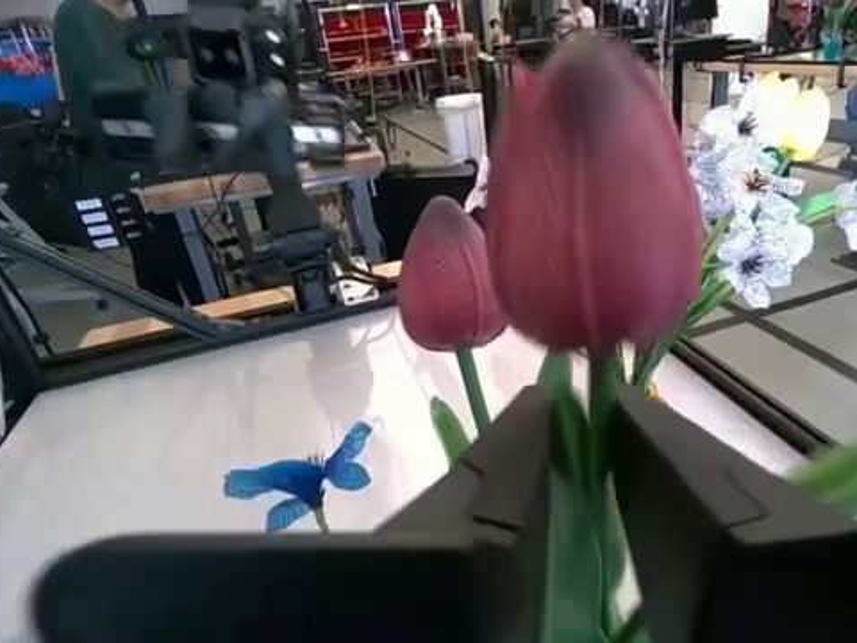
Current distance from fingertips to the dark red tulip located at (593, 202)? roughly 44 mm
